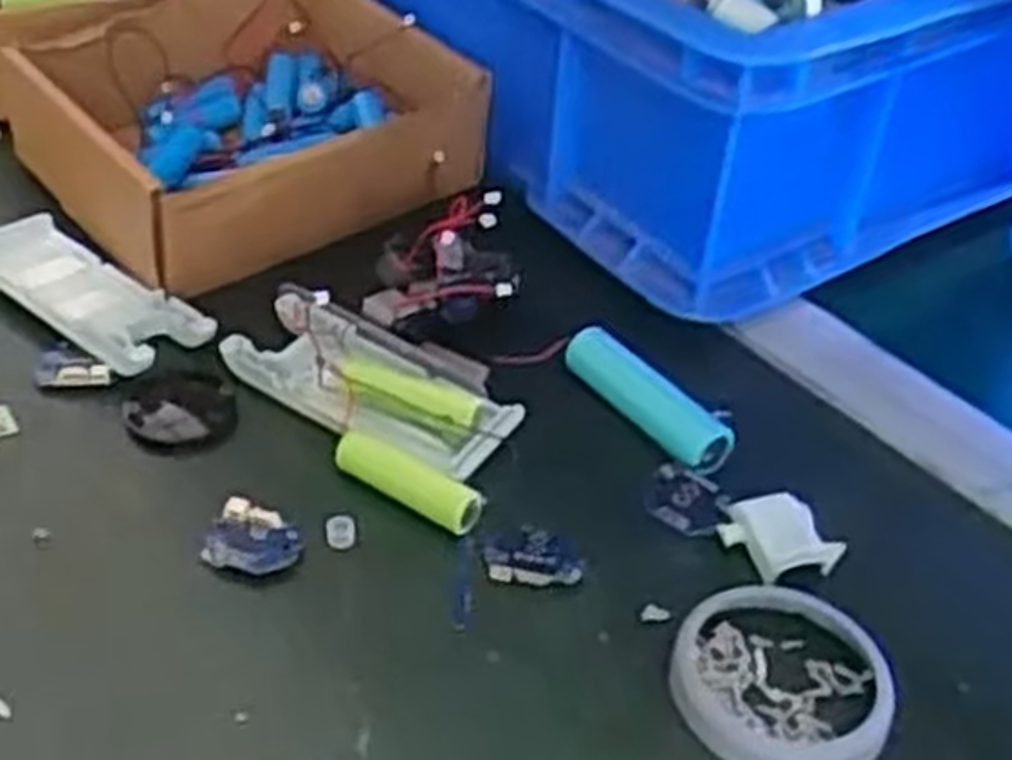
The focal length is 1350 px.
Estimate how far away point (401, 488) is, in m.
0.424
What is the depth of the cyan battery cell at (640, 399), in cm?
46.3
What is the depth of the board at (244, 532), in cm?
41.4
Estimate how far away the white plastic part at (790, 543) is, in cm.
41.5
